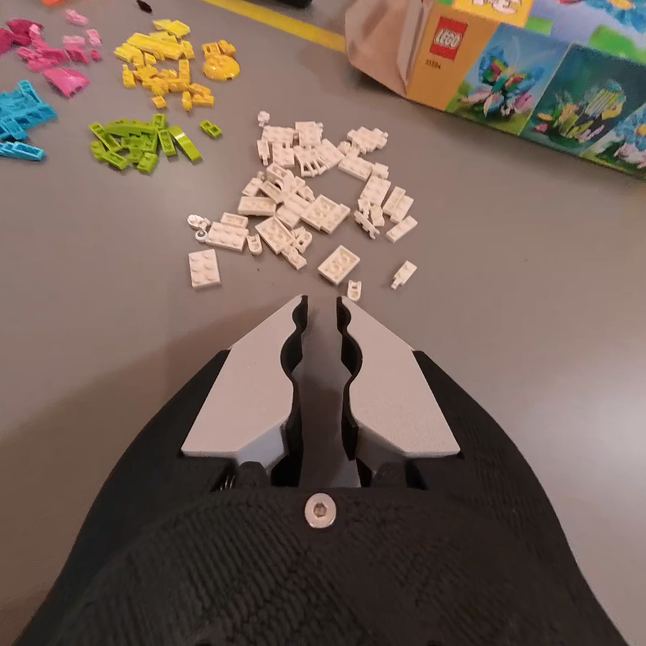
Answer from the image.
Operator: How far is point (570,221) to point (526,48) (centimetres)?
Robot: approx 12.1 cm
Operator: Let me know the depth of point (287,141). Use centimetres.
Robot: I'd say 20.9 cm.
Operator: What's the distance to point (315,250) from the camera position (centimetres)?
Robot: 18.0 cm, roughly.
